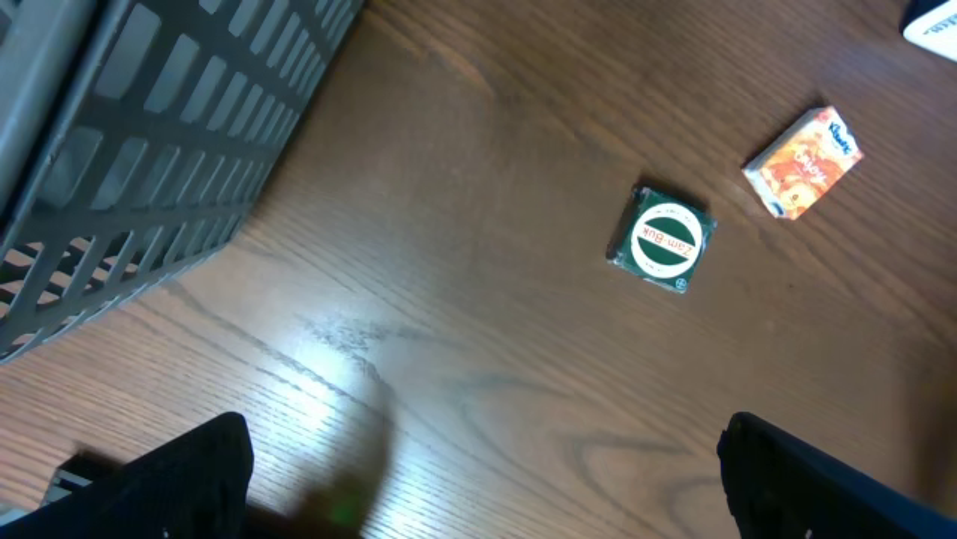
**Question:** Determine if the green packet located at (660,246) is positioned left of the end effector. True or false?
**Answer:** False

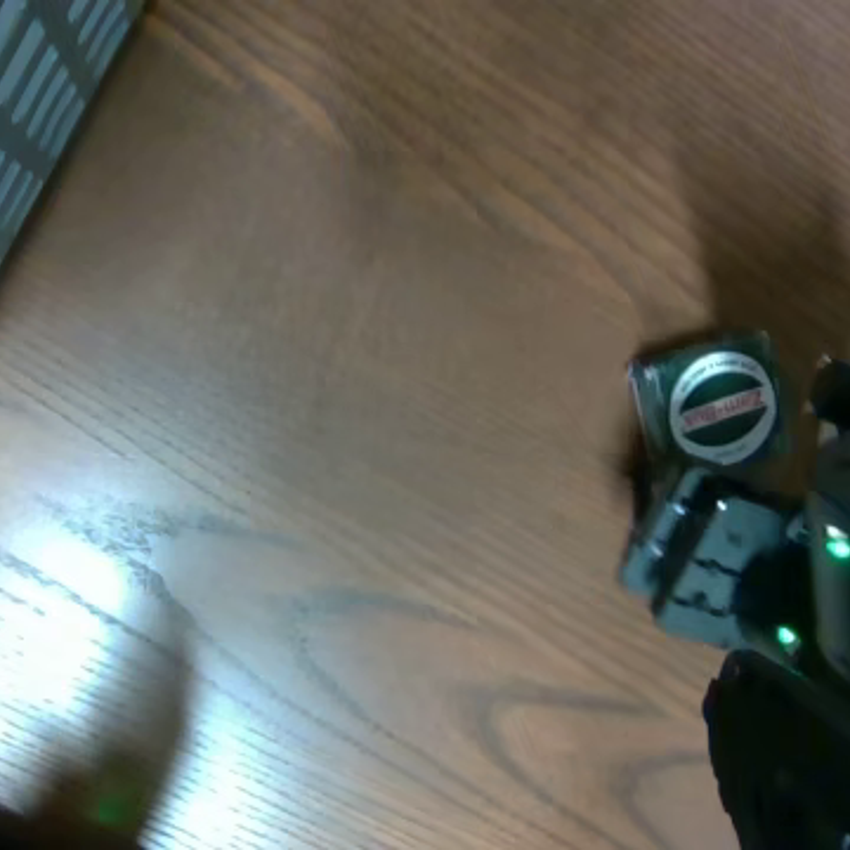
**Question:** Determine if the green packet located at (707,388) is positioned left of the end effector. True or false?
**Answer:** False

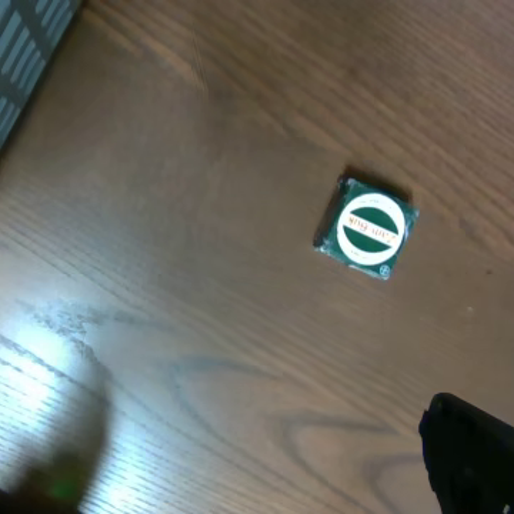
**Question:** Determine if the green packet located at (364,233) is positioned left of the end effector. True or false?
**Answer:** False

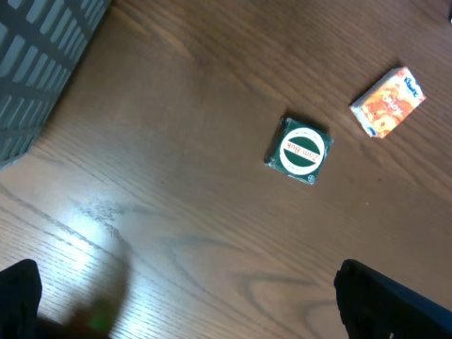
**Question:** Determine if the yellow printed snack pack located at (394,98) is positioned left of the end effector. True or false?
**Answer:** False

